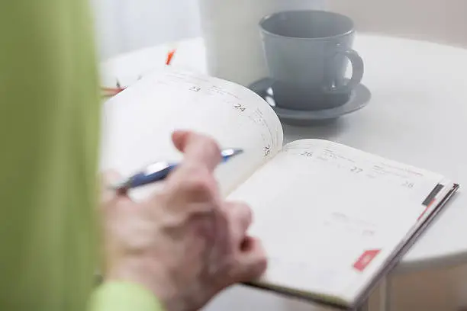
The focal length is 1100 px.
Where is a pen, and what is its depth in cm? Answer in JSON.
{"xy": [162, 171], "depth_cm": 97.2}
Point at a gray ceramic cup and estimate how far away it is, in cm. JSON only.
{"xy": [310, 59], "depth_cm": 115.1}
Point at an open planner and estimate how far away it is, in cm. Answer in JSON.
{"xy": [284, 184], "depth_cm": 100.3}
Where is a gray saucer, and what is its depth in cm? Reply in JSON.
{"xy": [311, 116], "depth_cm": 114.5}
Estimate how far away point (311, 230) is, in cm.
93.5
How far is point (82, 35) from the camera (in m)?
0.670
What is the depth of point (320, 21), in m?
1.240
